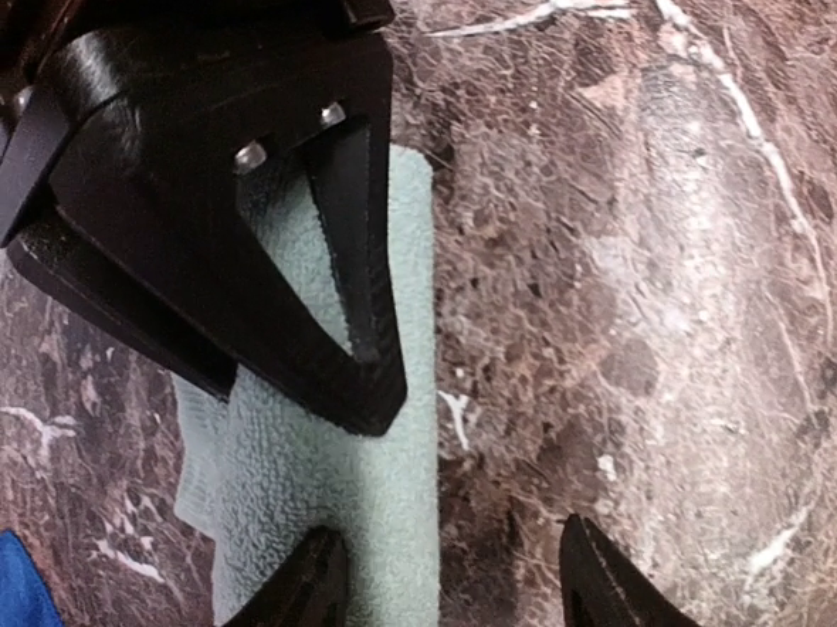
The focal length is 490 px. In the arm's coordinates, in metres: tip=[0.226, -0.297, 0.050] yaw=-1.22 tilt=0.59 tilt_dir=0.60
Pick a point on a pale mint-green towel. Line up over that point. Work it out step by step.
Pale mint-green towel: pixel (273, 471)
Going straight down, the gripper lands at: (475, 496)
Gap right in the picture ≈ -0.033 m
Gap up in the picture ≈ 0.018 m
Picture right, in the arm's axes = (cos(yaw), sin(yaw)) = (cos(-1.22), sin(-1.22)) = (0.344, -0.939)
Picture up, in the arm's axes = (-sin(yaw), cos(yaw)) = (0.939, 0.344)
Move = gap right × picture right + gap up × picture up = -0.033 × (0.344, -0.939) + 0.018 × (0.939, 0.344) = (0.006, 0.037) m
Goal = tip + move = (0.226, -0.297) + (0.006, 0.037) = (0.232, -0.260) m
Length of the move = √(0.006² + 0.037²) = 0.037 m
Lined up to begin with (within 0.02 m)? 0.037 ≥ 0.02, so no
